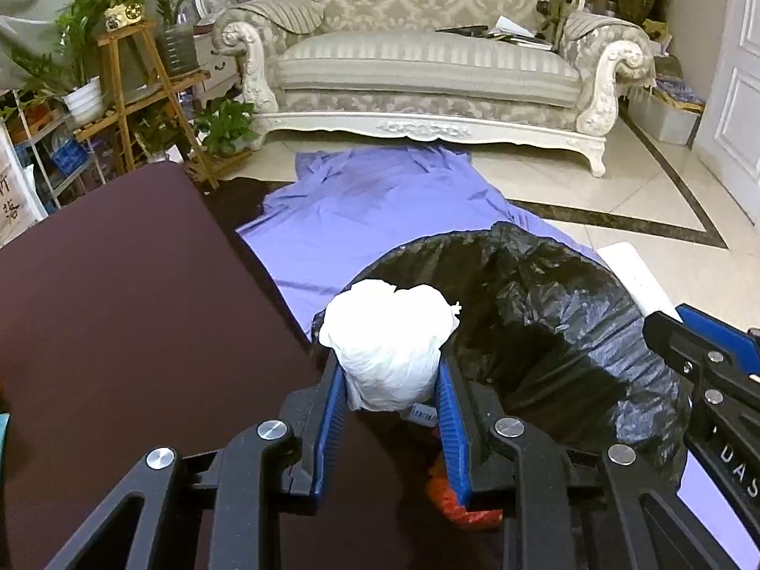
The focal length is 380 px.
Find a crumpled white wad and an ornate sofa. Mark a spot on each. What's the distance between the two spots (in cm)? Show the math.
Crumpled white wad: at (388, 344), depth ≈ 10.5 cm
Ornate sofa: at (428, 56), depth ≈ 126.4 cm
Offset across the image ≈ 83.1 cm
Depth offset = 126.4 - 10.5 = 115.9 cm
Total distance = √(offset across the image² + depth offset²) = √(83.1² + 115.9²) = 142.6 cm
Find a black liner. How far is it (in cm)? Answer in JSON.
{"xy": [544, 319], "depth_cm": 30.6}
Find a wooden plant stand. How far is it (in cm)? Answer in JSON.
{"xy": [152, 98], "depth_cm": 102.3}
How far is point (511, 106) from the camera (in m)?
1.34
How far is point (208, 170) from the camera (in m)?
1.36
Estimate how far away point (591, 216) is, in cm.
123.9
